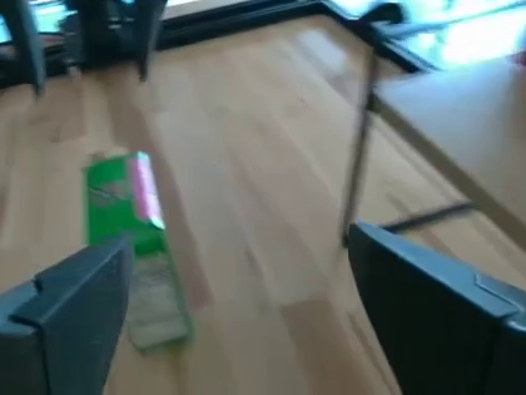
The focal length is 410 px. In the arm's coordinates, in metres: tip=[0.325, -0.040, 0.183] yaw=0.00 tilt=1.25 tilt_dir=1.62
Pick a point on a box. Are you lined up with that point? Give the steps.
Box: at (125, 215)
Spot straight below the gripper: below the image
Gap right in the image ≈ -0.063 m
Gap up in the image ≈ 0.083 m
Image right, in the arm's axes = (cos(yaw), sin(yaw)) = (cos(0.00), sin(0.00)) = (1.000, 0.000)
Image up, in the arm's axes = (-sin(yaw), cos(yaw)) = (0.000, 1.000)
Move = gap right × image right + gap up × image up = -0.063 × (1.000, 0.000) + 0.083 × (0.000, 1.000) = (-0.063, 0.083) m
Goal = tip + move = (0.325, -0.040) + (-0.063, 0.083) = (0.262, 0.043) m
Length of the move = √((-0.063)² + 0.083²) = 0.104 m
Lined up (within 0.02 m)? 0.104 ≥ 0.02, so no
